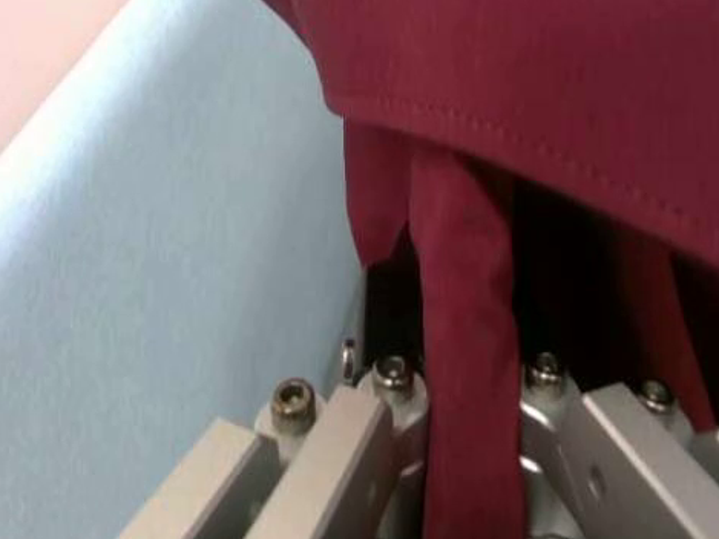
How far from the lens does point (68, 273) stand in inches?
16.98

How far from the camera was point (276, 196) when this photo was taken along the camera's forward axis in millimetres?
607

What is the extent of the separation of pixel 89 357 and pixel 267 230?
0.219m

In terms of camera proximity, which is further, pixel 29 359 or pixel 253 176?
pixel 253 176

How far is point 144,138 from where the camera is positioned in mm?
490

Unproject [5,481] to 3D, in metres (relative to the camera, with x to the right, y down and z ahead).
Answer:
(-0.267, 0.120, 0.389)

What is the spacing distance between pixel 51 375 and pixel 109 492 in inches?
3.60

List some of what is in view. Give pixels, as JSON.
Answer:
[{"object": "red garment", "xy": [635, 71]}]

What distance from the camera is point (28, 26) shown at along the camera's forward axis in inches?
20.14

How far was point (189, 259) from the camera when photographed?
0.513 meters

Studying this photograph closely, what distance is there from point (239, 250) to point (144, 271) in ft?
0.358

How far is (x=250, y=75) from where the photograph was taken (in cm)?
58.8

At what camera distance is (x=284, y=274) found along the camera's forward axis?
1.999 ft

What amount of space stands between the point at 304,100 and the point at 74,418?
1.248 ft

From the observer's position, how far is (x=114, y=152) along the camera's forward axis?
46.9cm

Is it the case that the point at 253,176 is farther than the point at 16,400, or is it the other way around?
the point at 253,176

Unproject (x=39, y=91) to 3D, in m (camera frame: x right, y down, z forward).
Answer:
(-0.327, -0.137, 0.519)
